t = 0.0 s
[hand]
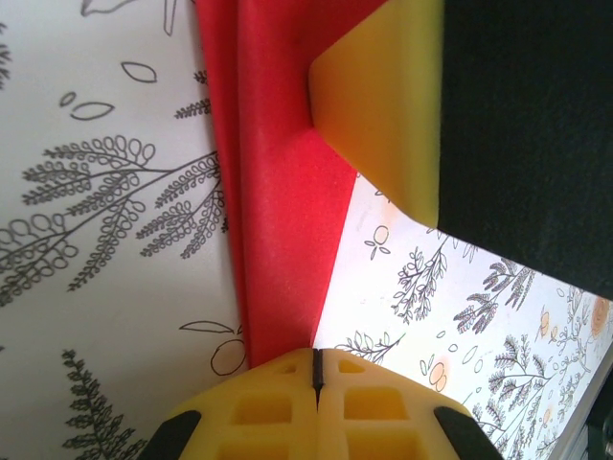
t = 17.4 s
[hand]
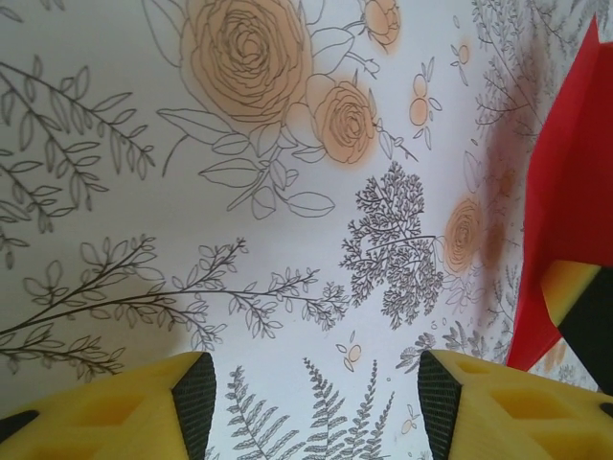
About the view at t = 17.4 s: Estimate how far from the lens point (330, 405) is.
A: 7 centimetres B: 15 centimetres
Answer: B
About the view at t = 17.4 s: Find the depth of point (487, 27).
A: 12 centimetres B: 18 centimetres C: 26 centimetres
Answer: B
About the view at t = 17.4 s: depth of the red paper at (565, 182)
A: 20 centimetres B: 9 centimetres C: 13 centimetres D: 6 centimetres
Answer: A
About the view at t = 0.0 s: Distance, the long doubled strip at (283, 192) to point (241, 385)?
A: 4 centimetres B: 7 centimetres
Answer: A
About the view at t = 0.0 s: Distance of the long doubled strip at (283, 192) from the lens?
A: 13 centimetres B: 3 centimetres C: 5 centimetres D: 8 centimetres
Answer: D
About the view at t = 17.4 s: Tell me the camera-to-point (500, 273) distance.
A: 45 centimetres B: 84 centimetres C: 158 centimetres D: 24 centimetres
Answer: D
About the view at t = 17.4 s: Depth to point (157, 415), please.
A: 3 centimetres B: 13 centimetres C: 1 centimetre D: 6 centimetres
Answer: D
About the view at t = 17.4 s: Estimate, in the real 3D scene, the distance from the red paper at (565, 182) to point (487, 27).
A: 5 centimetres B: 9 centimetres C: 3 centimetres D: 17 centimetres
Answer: B
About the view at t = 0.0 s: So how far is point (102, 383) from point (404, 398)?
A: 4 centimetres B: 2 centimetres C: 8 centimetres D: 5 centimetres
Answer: D
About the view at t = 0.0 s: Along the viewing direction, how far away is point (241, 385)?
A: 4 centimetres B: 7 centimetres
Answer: B
